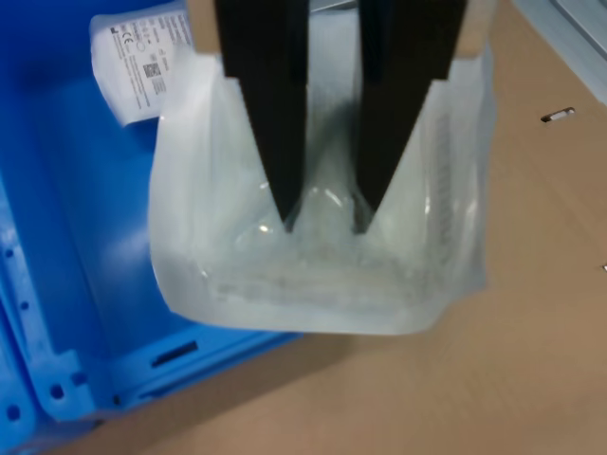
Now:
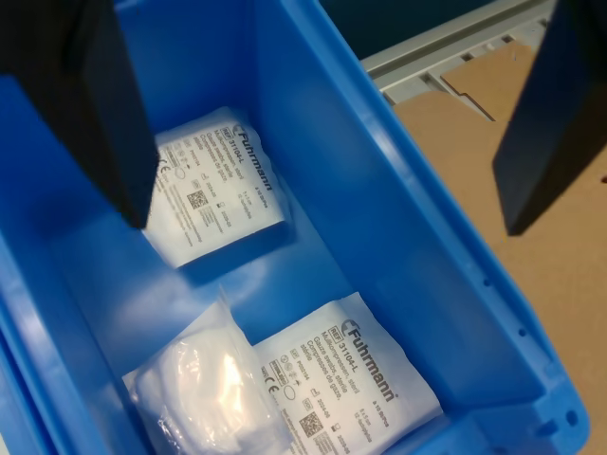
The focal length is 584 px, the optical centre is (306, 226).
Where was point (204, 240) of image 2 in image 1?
[152, 105]
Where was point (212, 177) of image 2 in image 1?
[168, 53]
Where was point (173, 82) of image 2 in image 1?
out of view
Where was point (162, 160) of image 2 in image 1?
[127, 33]
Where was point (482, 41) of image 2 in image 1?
out of view
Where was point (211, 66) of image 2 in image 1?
out of view
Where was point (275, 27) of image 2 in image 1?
out of view
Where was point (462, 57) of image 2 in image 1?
out of view
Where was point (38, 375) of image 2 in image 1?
out of view
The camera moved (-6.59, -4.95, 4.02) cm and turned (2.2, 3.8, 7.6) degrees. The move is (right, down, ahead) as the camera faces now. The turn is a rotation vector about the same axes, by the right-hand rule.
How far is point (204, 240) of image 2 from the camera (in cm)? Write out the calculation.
Same point in image 1: (152, 105)
Lens distortion: small
With the camera's turn undone = (152, 105) rotated by (-2.2, -3.8, -7.6) degrees = (98, 150)
Shift in x = 98 - 204 = -106 px
Pixels from centre = 98 - 306 = -208 px
Depth = (focal length * move right - pixels from centre * move ahead) / shift = (584 * (-6.59) - (-208) * 4.02) / (-106) = (-3848.56 - (-836.16)) / (-106) = -3012.4 / (-106) = 28.4 cm
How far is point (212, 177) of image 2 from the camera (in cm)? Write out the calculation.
Same point in image 1: (168, 53)
Lens distortion: small
With the camera's turn undone = (168, 53) rotated by (-2.2, -3.8, -7.6) degrees = (108, 96)
Shift in x = 108 - 212 = -104 px
Pixels from centre = 108 - 306 = -198 px
Depth = (focal length * move right - pixels from centre * move ahead) / shift = (584 * (-6.59) - (-198) * 4.02) / (-104) = (-3848.56 - (-795.96)) / (-104) = -3052.6 / (-104) = 29.4 cm
